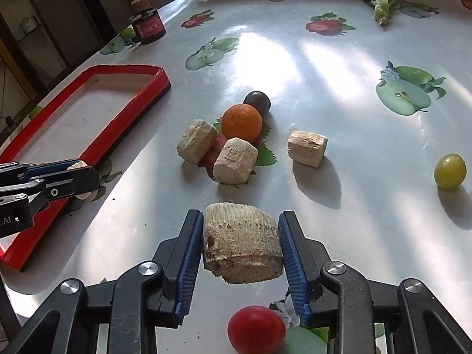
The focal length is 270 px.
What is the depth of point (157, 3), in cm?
180.5
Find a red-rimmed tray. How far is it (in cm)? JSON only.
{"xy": [124, 91], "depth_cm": 36.3}
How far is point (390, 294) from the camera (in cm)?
6.4
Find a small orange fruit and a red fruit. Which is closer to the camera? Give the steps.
Small orange fruit: pixel (241, 121), depth ≈ 22.3 cm
Red fruit: pixel (255, 329), depth ≈ 11.7 cm
Depths: 11.7 < 22.3
Answer: red fruit
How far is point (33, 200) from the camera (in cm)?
12.2
